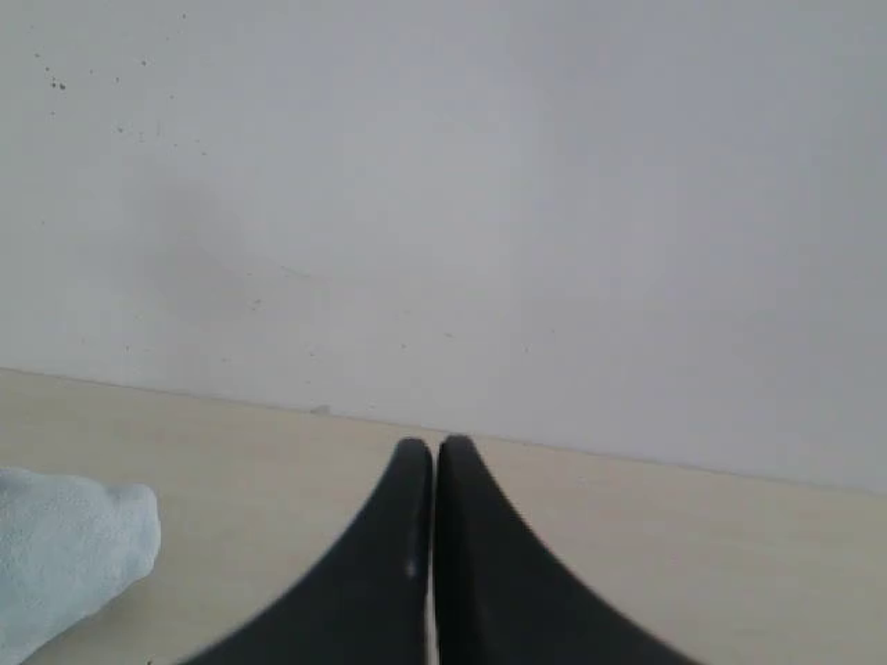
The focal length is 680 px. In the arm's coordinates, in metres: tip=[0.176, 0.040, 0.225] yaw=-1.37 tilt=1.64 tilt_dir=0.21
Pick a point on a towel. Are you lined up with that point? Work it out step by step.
Towel: at (61, 547)
Going straight down, the gripper lands: below the picture
Offset right in the picture: about -0.192 m
Offset up in the picture: about 0.214 m
Picture right, in the arm's axes = (cos(yaw), sin(yaw)) = (cos(-1.37), sin(-1.37)) = (0.199, -0.980)
Picture up, in the arm's axes = (-sin(yaw), cos(yaw)) = (0.980, 0.199)
Move = offset right * picture right + offset up * picture up = -0.192 * (0.199, -0.980) + 0.214 * (0.980, 0.199) = (0.172, 0.231) m
Target = tip + move = (0.176, 0.040) + (0.172, 0.231) = (0.348, 0.271) m
Distance to move = sqrt(0.172^2 + 0.231^2) = 0.288 m
Lined up (within 0.02 m)? 0.288 >= 0.02, so no
